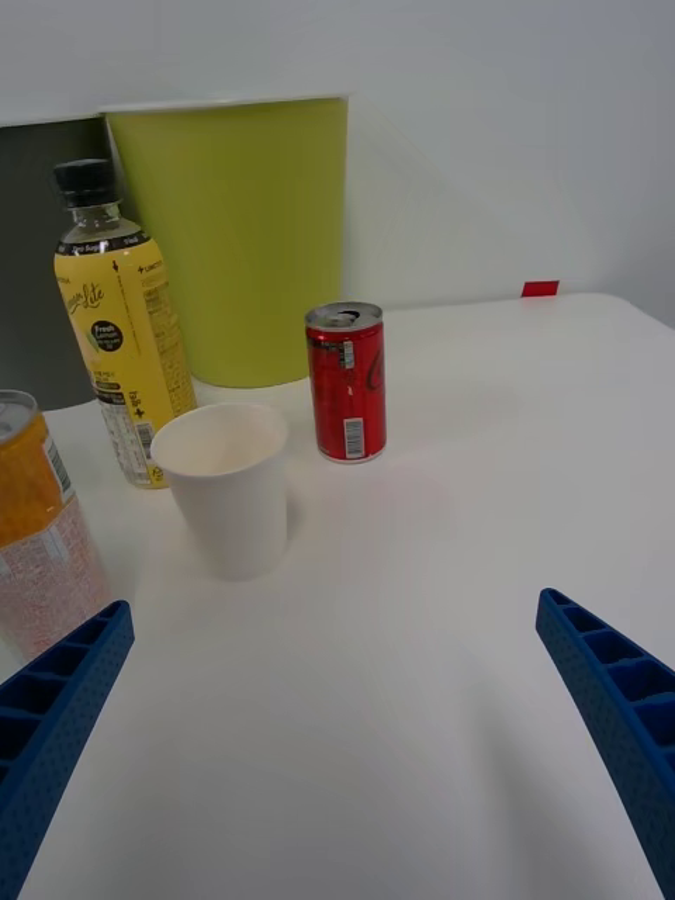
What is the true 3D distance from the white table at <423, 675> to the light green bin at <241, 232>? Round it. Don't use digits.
Thirty-five centimetres.

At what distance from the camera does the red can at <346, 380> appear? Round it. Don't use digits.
Thirty-six centimetres.

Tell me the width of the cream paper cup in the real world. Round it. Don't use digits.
Six centimetres.

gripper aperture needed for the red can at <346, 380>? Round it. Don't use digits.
Five centimetres.

